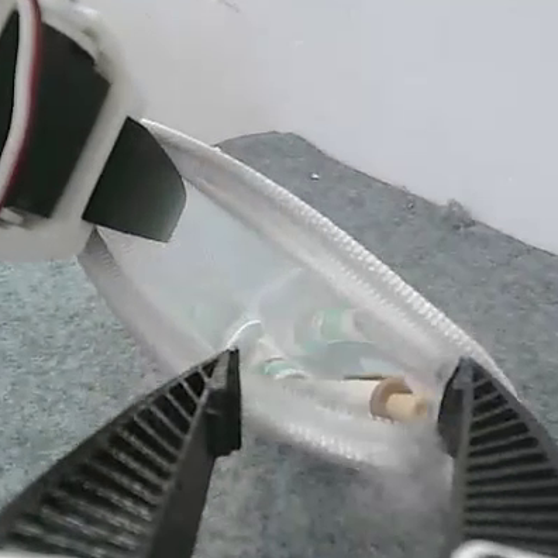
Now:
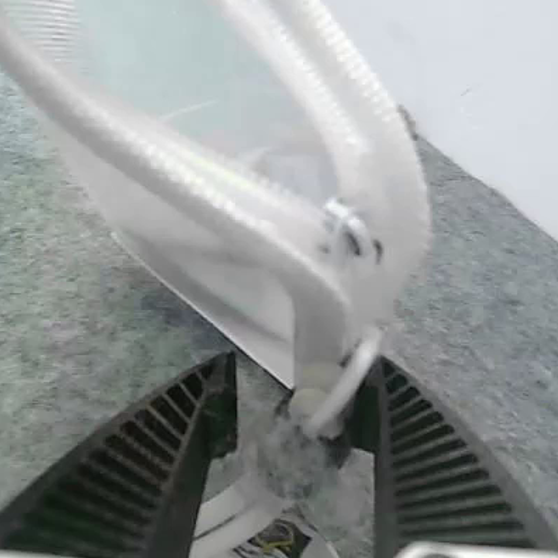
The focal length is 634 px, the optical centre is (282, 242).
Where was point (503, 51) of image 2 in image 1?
[532, 129]
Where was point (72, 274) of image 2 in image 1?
hidden
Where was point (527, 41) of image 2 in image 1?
[552, 115]
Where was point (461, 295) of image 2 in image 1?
[552, 369]
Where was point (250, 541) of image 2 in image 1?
out of view
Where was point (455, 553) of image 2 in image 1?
on the gripper
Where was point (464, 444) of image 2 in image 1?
on the gripper
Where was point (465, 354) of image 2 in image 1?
out of view
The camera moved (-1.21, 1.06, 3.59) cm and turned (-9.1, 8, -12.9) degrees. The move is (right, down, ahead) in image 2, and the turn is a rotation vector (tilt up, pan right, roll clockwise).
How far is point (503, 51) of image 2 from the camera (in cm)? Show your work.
Match in image 1: (532, 129)
Lens distortion: small
Without the rotation = (532, 129) rotated by (9.1, -8, 12.9) degrees = (471, 79)
Parallax in x = 471 - 503 = -32 px
Pixels from centre = 471 - 282 = 189 px
Depth = (focal length × move right - pixels from centre × move ahead) / parallax = (634 × (-1.21) - 189 × 3.59) / (-32) = (-767.14 - 678.51) / (-32) = -1445.65 / (-32) = 45.2 cm
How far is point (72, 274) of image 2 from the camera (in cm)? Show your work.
Match in image 1: hidden, so can't triangulate
Estimated depth ≈ 28.8 cm
